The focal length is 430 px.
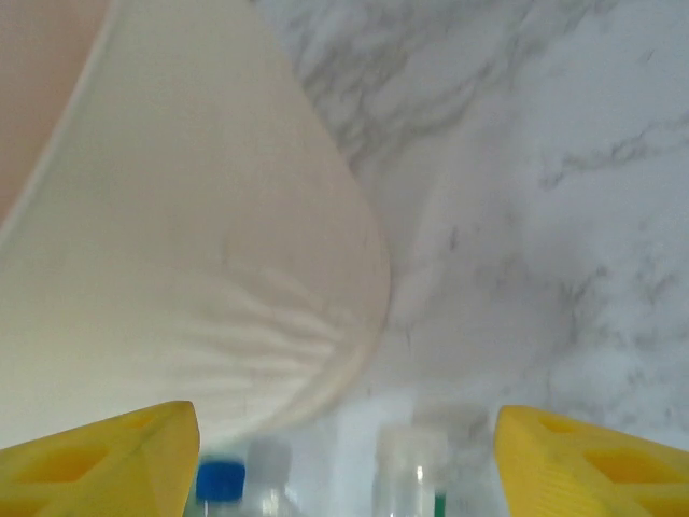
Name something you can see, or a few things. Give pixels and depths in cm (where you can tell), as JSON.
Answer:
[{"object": "clear bottle", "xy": [409, 458]}, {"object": "blue cap", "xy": [221, 479], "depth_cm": 26.3}, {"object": "bin wall", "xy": [194, 269], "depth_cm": 11.3}]

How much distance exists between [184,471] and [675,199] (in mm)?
294

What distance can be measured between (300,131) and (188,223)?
6.6 centimetres

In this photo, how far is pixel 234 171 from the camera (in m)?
0.12

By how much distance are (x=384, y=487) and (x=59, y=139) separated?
26.1cm

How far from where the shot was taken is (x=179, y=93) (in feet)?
0.31

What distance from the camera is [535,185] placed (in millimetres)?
284

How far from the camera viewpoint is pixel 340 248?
20.6cm

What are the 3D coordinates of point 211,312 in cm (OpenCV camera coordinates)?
(-4.0, 1.5, 12.7)

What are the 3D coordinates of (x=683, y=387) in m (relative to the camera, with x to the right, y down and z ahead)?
(0.180, 0.067, 0.224)

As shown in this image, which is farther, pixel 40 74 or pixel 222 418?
pixel 40 74

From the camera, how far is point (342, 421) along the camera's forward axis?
286 millimetres

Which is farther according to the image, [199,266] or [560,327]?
[560,327]

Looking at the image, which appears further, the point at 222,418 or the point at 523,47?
the point at 523,47

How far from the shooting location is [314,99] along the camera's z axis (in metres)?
0.38

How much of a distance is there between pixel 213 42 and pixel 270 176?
0.04 m

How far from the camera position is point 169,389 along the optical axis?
13.1cm

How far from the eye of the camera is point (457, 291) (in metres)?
0.28
